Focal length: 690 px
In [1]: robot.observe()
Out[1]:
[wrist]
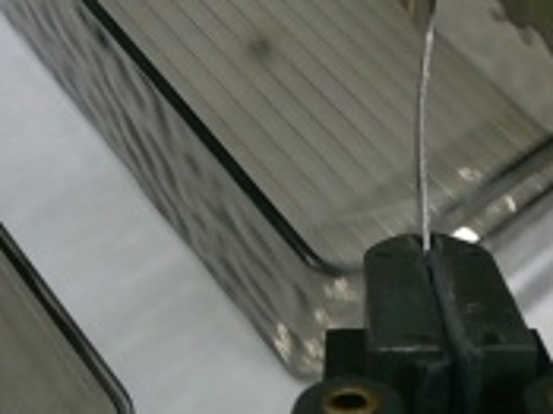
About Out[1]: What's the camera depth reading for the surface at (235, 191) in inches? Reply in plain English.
6.7 in, roughly.

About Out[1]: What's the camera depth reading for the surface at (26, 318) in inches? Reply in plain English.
About 8.8 in from the camera.

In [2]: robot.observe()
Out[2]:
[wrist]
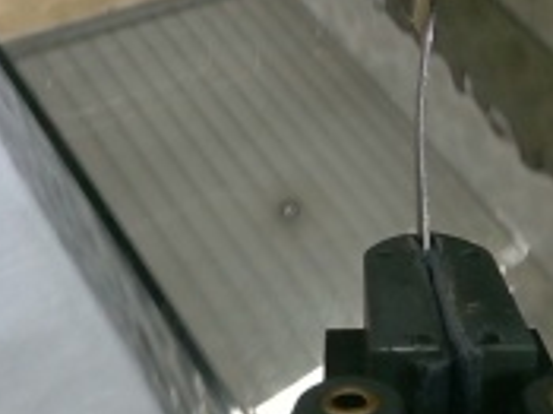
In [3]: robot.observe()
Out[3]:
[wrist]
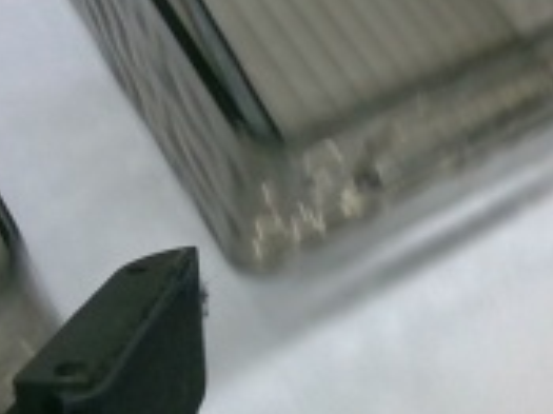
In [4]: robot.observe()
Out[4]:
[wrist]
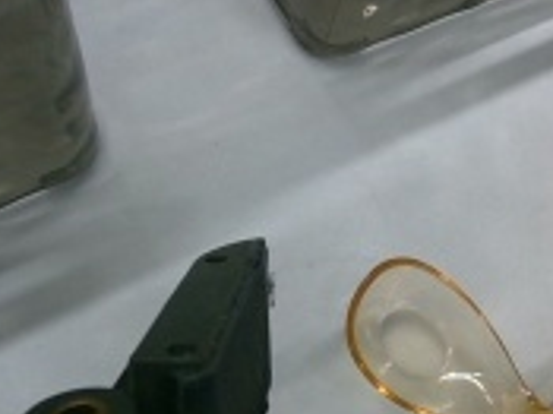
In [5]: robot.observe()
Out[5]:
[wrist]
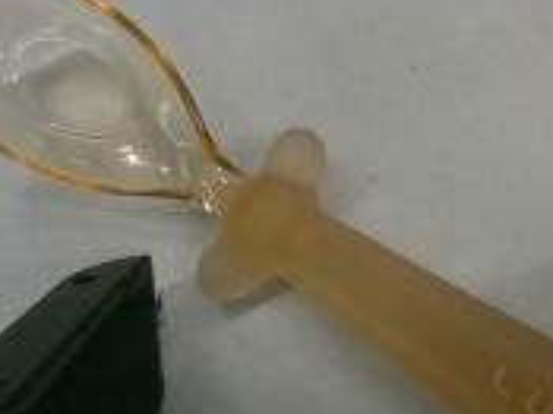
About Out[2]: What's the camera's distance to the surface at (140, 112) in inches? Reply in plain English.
Around 11.2 in.

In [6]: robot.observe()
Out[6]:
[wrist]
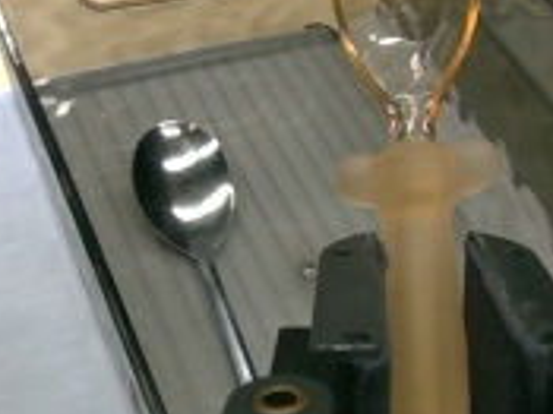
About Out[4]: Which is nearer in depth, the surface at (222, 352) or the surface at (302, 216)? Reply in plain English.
Going with the surface at (222, 352).

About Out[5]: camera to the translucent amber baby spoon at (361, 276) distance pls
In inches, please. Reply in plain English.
Roughly 3.8 in.

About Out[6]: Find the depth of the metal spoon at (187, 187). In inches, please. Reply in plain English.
I'd estimate 10.3 in.

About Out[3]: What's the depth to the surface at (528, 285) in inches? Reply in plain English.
8.7 in.

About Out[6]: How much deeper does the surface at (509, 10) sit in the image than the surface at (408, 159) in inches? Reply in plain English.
That's about 6.8 in.

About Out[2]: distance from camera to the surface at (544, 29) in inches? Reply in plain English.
Around 10.2 in.

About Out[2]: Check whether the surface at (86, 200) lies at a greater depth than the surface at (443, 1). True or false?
false

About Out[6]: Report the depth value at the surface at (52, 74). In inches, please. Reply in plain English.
Looks like 11.8 in.

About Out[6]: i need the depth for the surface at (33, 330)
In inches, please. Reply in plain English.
Around 9.3 in.

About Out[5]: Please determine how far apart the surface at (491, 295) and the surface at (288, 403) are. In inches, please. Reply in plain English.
Estimated: 1.4 in.

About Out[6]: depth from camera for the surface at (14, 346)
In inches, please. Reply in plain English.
Depth: 9.2 in.

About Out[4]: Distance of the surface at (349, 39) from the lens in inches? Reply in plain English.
Roughly 6.3 in from the viewpoint.

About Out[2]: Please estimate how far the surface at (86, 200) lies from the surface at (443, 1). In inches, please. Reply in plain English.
Close to 6.2 in.

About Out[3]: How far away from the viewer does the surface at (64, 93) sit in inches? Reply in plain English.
Roughly 9.4 in.

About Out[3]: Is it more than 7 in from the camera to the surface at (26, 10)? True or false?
true

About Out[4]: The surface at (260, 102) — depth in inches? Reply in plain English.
About 6.3 in.

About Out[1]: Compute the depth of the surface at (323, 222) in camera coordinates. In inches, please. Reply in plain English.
Roughly 9.7 in from the viewpoint.

